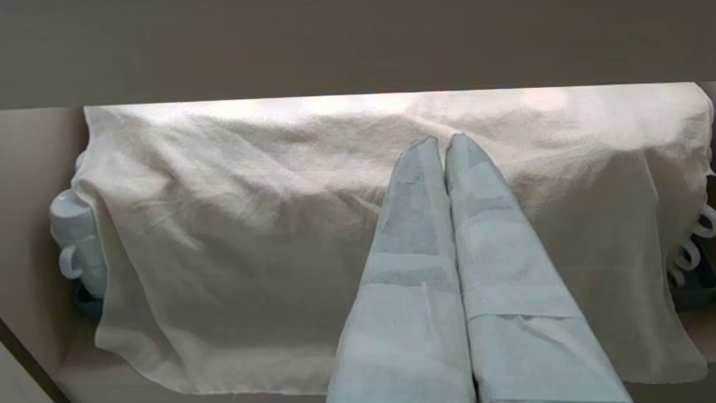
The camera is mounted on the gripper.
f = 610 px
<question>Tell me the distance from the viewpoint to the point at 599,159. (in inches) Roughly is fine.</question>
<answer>~25 inches</answer>
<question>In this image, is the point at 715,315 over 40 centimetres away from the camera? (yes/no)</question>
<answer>yes</answer>
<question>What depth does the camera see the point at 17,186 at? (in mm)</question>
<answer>~679 millimetres</answer>
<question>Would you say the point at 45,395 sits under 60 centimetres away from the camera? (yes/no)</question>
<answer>no</answer>
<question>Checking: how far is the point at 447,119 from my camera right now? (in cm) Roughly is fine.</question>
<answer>~71 centimetres</answer>
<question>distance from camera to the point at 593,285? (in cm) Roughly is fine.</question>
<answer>~67 centimetres</answer>
